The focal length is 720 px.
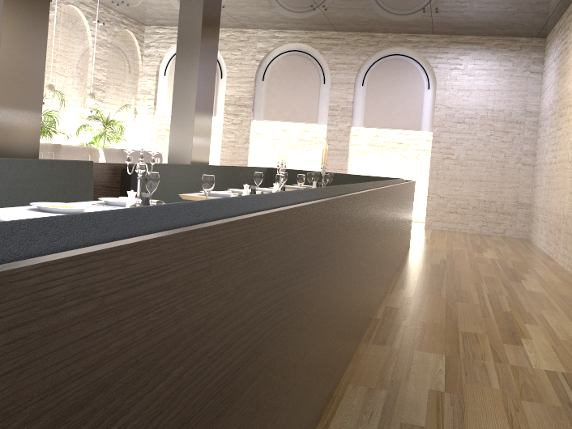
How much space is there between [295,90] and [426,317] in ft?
32.8

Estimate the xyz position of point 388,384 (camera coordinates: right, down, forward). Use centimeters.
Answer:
(53, 89, 385)

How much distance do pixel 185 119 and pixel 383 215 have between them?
159 inches

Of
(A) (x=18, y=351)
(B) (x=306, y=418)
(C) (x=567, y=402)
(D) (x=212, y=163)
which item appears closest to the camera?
(A) (x=18, y=351)

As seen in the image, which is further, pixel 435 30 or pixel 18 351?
pixel 435 30

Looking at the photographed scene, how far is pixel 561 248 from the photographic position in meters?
10.1

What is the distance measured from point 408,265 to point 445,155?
617 centimetres

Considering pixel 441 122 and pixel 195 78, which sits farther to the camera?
pixel 441 122

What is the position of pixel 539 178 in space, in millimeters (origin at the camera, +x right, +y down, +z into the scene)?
(4558, -659, 13188)

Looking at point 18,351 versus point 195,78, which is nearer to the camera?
point 18,351

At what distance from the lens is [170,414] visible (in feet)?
4.34

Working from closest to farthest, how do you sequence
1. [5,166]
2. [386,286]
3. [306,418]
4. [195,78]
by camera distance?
[306,418]
[5,166]
[386,286]
[195,78]

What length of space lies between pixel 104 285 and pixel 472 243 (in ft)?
38.4

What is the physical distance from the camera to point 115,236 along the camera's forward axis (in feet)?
4.24

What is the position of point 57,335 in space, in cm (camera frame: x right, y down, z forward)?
(-28, 15, 89)

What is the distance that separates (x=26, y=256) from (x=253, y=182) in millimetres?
9109

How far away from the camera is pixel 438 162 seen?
1439 centimetres

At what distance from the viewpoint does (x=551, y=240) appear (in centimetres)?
1112

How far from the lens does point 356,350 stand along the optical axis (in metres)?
4.47

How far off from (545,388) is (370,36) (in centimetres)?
1144

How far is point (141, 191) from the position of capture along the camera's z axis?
6374 mm

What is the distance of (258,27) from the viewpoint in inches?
586

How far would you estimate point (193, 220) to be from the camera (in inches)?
67.0
